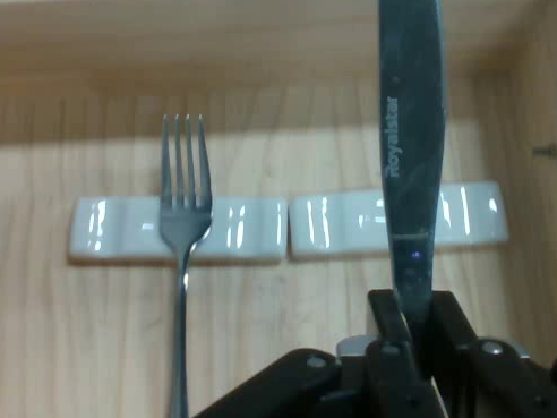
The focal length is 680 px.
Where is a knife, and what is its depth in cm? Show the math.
Position in the image: (409, 3)
Edges: (381, 135), (444, 134)
Size in the image = sqrt((444 - 381)**2 + (135 - 134)**2) = 63 px
Physical size ~ 1.5 cm
Depth = focal length * physical size / size in the image = 680 * 1.5 / 63 = 16.2 cm
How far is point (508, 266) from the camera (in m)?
0.364
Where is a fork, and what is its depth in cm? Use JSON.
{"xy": [186, 215], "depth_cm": 36.2}
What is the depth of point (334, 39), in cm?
36.0
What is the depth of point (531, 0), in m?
0.337
